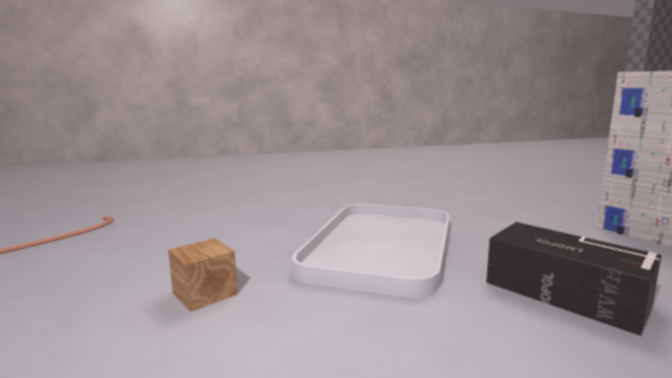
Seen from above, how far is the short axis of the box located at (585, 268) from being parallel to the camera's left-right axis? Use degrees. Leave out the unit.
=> 44
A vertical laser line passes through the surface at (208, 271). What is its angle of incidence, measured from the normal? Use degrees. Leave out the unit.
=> 90
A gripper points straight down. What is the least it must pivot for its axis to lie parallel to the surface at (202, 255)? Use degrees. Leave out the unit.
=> 88
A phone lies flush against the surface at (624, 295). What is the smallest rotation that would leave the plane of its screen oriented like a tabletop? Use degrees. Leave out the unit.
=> 90
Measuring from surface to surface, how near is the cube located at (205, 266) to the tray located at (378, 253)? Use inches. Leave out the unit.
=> 2
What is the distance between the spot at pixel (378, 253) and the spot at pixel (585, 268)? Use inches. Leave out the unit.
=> 7
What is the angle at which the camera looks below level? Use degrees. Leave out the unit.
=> 14
